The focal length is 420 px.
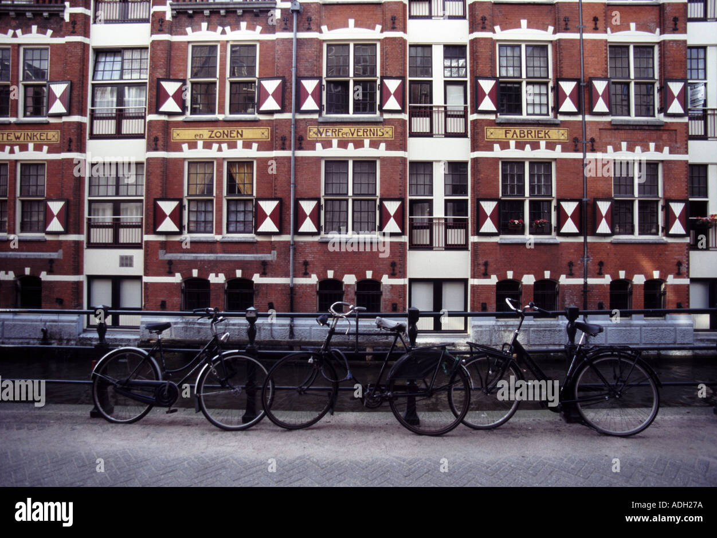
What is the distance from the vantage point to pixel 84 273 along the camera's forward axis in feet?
47.0

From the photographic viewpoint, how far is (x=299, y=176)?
13.5 metres

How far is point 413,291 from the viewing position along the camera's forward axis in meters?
13.8

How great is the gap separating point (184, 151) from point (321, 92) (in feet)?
16.2

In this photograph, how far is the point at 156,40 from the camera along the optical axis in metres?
13.8

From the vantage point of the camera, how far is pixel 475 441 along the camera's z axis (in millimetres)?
4659

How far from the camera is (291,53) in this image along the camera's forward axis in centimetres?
1357

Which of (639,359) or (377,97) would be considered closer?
(639,359)

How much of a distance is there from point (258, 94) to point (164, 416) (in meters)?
11.2

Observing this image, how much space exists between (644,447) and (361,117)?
37.9 feet

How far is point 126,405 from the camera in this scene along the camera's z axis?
609 centimetres

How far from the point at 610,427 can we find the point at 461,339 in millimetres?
8360

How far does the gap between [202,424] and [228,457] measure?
3.68ft

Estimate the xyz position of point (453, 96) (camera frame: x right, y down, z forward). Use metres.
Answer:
(3.22, -5.84, 14.04)

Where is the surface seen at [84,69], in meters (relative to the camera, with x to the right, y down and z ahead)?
(-9.41, -6.86, 14.29)

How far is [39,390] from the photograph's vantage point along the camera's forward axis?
5.95 m

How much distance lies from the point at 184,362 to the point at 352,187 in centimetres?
766

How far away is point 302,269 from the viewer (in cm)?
1342

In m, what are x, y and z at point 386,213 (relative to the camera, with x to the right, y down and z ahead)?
(0.88, -1.76, 13.26)
